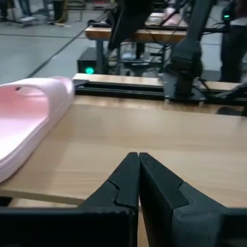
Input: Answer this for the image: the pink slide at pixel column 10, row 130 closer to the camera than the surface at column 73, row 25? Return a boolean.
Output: True
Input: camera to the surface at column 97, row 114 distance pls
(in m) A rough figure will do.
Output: 0.37 metres
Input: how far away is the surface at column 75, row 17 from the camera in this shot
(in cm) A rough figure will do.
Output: 572 centimetres
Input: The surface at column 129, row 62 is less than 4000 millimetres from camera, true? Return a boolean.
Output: True
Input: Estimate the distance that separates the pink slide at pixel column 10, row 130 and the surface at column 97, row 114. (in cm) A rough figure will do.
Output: 14 centimetres
